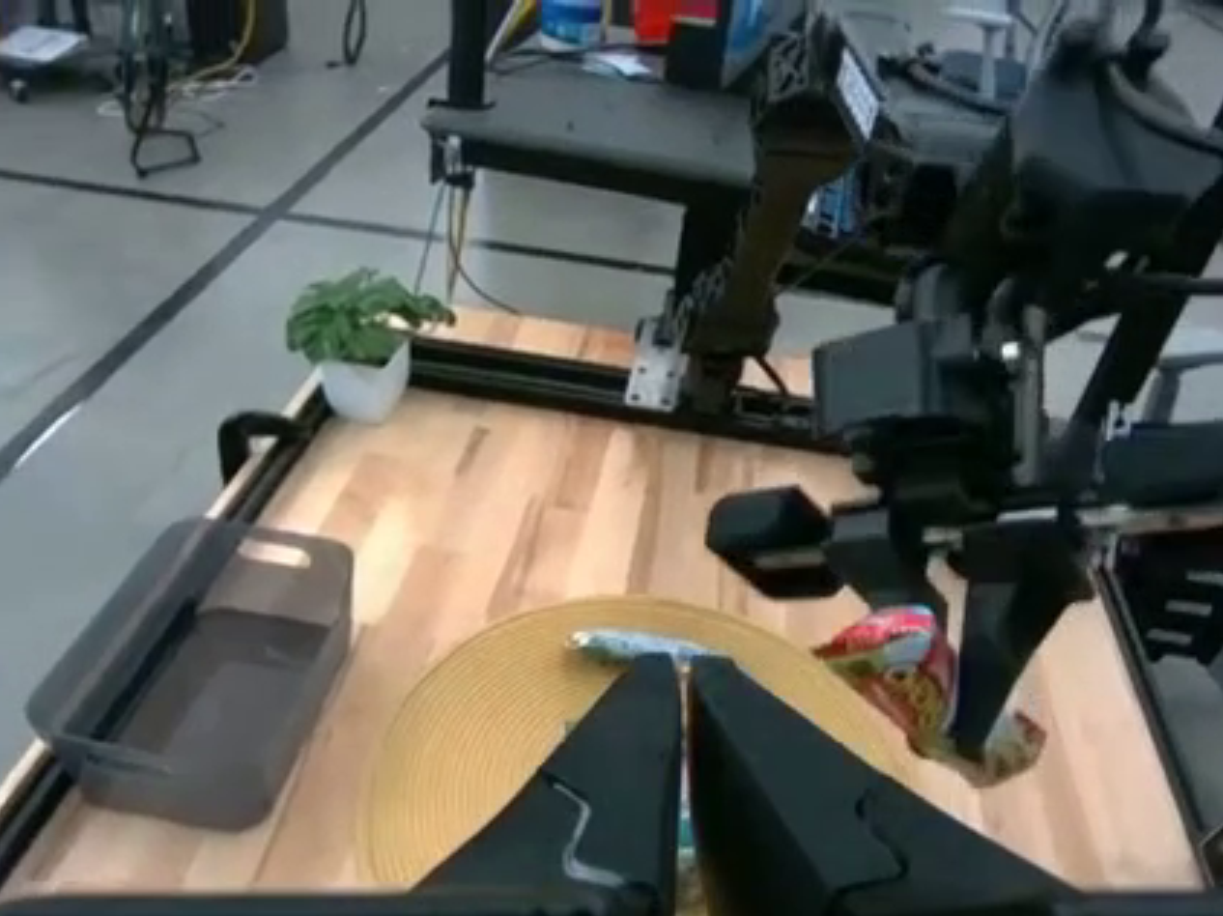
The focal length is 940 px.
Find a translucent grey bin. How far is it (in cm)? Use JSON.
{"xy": [178, 697], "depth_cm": 61.3}
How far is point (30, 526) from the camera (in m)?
1.801
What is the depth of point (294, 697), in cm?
57.6
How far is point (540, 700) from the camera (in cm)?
62.6
